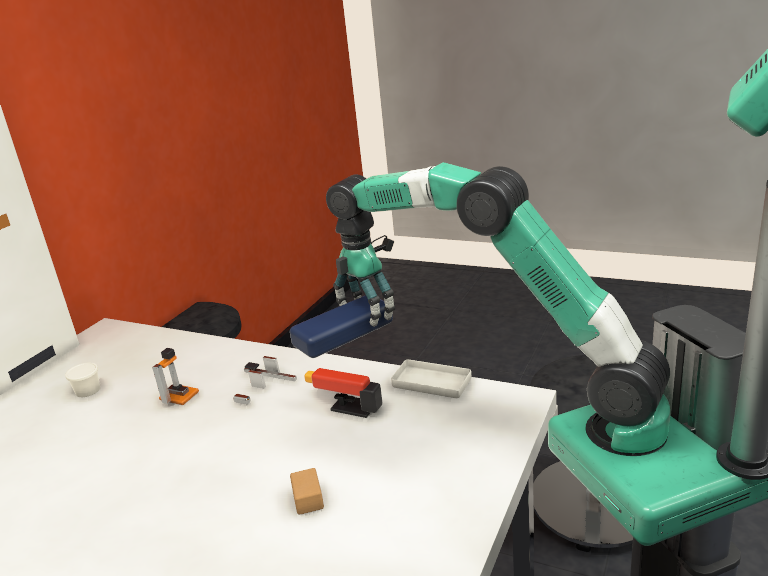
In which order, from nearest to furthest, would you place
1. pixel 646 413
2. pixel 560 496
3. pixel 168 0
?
pixel 646 413 → pixel 560 496 → pixel 168 0

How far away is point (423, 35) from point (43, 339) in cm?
316.3

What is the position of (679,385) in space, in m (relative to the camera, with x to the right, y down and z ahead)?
(0.528, 0.174, 1.243)

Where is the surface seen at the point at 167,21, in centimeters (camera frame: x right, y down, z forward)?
(-88.2, -108.5, 283.2)

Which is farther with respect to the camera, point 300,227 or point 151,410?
point 300,227

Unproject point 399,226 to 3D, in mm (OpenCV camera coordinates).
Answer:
(115, -456, 5150)

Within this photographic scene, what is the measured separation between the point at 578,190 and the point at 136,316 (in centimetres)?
287.9

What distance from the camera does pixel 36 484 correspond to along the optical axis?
1.697 m

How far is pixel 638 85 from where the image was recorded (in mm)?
4046

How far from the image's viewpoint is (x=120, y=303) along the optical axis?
2.755 meters

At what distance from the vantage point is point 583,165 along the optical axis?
4381 millimetres

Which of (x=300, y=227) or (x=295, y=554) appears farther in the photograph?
(x=300, y=227)

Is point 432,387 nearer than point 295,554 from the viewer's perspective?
No

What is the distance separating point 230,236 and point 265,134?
57.2 centimetres

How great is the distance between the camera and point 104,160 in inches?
102.91

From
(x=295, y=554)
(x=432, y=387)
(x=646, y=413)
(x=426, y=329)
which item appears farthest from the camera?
(x=426, y=329)

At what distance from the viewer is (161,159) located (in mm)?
2878

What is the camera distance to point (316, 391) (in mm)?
1944

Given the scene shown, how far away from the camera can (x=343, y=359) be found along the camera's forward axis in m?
2.087

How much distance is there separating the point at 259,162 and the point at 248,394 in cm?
180.1

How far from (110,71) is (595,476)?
2.277 m

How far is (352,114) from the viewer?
14.111ft

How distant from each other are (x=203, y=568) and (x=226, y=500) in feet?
0.637
